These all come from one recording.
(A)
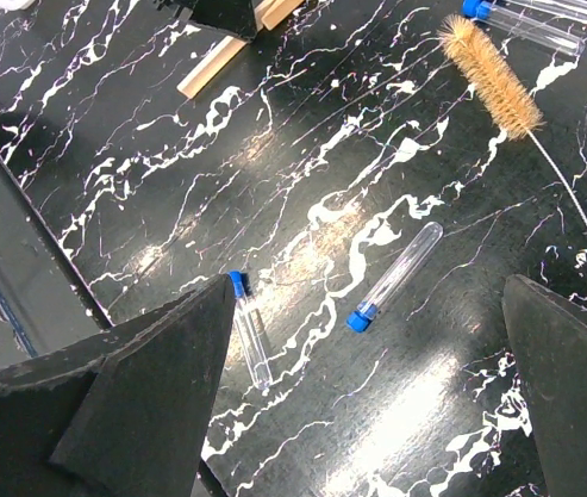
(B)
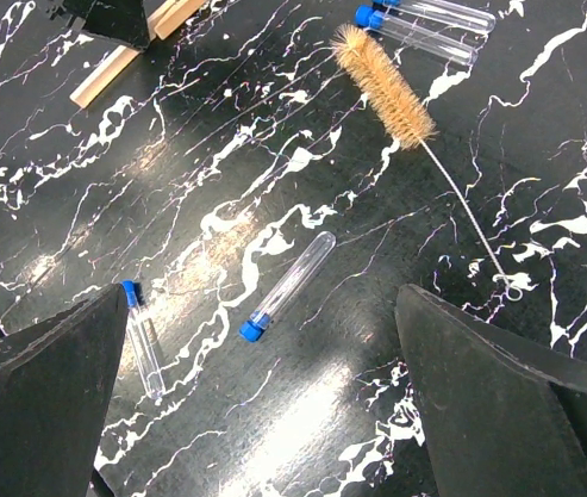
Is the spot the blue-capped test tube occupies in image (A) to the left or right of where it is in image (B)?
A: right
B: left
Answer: A
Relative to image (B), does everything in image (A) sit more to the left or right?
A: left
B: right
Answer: B
